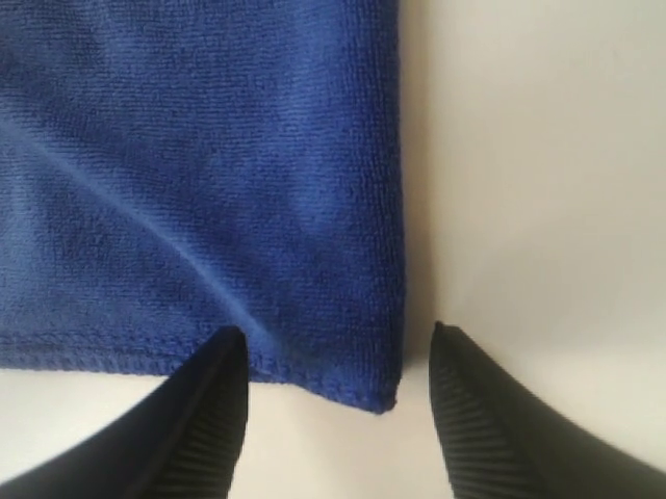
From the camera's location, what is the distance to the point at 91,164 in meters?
0.129

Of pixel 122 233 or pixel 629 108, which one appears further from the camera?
pixel 122 233

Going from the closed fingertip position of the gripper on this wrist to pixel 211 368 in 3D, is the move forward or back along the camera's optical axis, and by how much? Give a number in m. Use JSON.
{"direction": "back", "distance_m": 0.026}

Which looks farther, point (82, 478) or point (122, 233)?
point (122, 233)

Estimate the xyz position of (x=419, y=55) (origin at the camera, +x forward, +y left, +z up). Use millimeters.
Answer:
(117, -20, 39)

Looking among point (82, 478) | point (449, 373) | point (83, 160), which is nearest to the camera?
point (82, 478)

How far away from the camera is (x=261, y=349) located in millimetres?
127

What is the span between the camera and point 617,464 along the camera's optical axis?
0.066 meters

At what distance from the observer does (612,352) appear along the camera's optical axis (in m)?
0.116

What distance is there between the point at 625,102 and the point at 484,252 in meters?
0.043

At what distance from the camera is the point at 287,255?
4.86 inches

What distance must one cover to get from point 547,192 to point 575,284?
2.2 cm

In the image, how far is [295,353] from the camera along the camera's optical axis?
0.401 ft

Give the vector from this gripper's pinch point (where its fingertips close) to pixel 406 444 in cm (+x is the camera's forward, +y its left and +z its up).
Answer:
(1.3, -1.8, -2.4)

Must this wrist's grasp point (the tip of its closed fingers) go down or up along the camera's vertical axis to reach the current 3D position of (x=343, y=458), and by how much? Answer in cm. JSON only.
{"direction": "down", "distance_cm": 3.0}

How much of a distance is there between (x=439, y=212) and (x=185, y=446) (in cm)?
7.4

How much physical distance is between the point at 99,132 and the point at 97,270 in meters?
0.036

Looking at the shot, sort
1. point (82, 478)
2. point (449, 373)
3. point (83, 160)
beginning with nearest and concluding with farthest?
point (82, 478), point (449, 373), point (83, 160)

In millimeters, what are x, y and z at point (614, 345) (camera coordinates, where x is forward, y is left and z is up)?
(116, -63, -27)

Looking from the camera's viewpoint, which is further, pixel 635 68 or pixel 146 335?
pixel 146 335

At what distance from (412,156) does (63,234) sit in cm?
9.4

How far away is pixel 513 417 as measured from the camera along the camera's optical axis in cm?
7.8

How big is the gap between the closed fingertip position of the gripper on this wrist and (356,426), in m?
0.026

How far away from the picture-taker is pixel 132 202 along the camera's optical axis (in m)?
0.129

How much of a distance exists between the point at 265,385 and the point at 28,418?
0.083 m

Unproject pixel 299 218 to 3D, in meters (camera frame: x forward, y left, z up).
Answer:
(0.122, 0.008, 0.002)

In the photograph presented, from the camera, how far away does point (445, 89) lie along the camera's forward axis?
11.7cm
